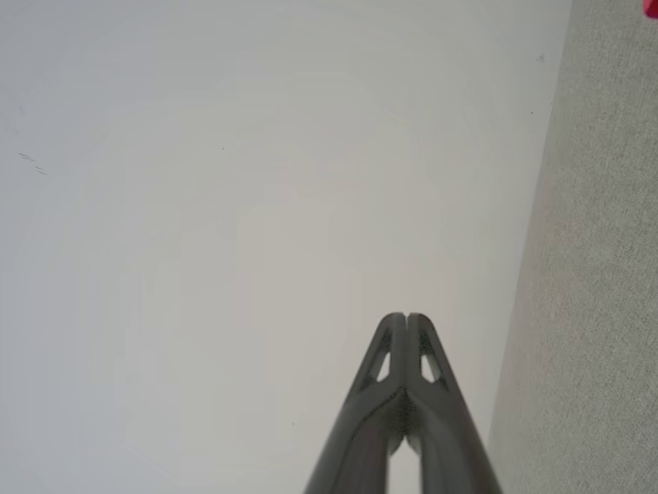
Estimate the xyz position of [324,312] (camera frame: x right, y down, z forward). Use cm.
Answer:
(-0.6, 10.1, 66.6)

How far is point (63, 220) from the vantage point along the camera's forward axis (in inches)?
25.62

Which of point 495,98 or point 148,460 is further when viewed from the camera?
point 148,460

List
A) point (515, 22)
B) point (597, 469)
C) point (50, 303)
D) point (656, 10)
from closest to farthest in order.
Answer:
point (656, 10) → point (597, 469) → point (515, 22) → point (50, 303)

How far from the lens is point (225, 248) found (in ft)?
2.114

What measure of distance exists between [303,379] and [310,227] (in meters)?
0.260

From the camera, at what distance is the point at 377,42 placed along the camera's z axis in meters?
0.520

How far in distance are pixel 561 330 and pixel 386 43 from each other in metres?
0.402

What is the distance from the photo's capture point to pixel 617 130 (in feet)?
0.694

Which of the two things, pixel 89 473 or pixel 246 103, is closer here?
pixel 246 103

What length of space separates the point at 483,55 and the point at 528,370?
1.256 feet

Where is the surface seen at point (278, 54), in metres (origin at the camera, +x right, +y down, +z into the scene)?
(-0.060, -0.235, 0.541)

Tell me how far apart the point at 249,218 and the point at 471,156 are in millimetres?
317

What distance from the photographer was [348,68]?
536mm

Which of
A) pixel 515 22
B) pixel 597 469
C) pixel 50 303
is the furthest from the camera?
pixel 50 303

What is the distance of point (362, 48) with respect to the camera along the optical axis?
1.722 ft

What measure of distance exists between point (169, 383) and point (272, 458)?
22.0 cm

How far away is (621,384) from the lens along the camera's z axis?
0.200m

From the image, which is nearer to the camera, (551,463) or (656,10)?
(656,10)

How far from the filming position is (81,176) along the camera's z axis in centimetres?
63.0

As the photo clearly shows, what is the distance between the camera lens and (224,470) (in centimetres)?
79.3

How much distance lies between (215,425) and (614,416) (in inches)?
26.83

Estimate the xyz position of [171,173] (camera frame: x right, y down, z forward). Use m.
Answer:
(-0.207, -0.098, 0.614)
